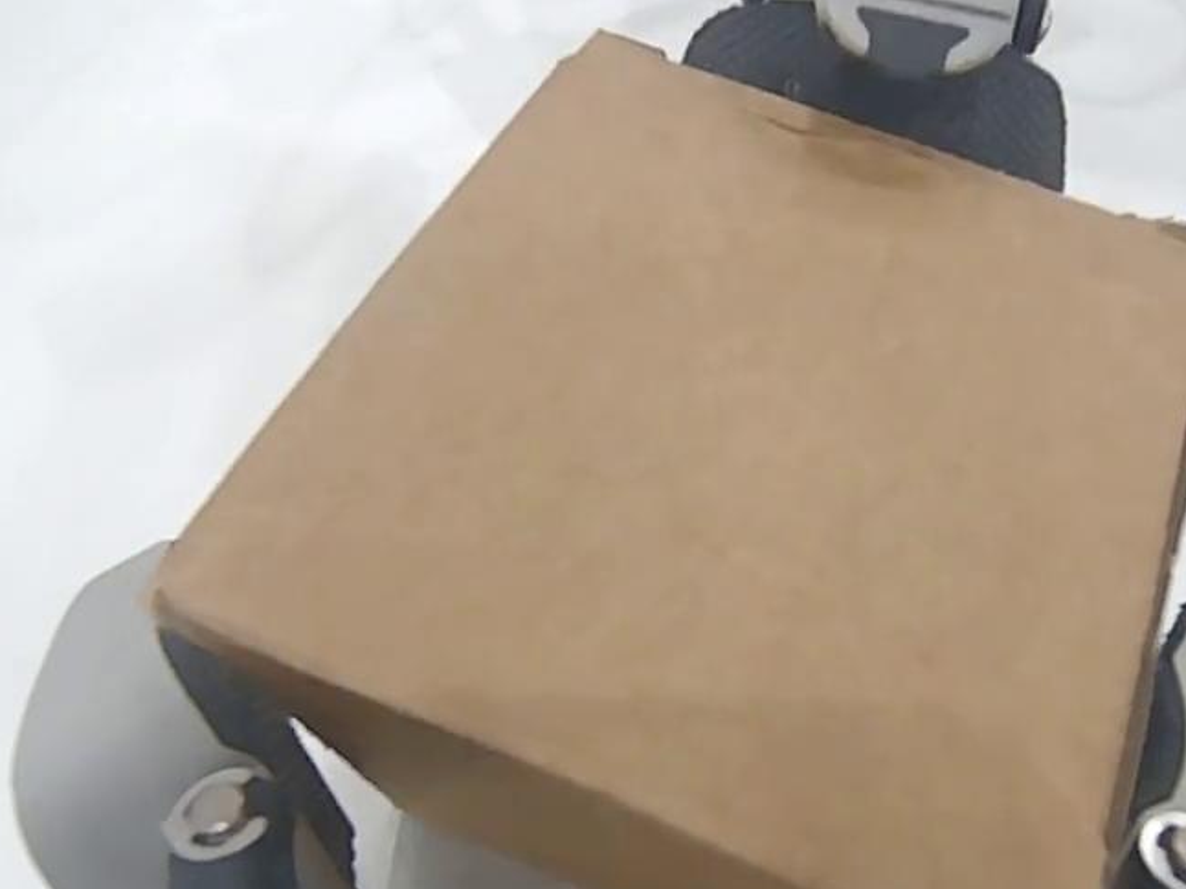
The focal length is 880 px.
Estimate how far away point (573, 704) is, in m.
0.075
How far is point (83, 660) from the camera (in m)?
0.083
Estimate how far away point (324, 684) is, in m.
0.075
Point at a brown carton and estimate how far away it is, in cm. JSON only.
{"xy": [715, 533], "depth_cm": 8.4}
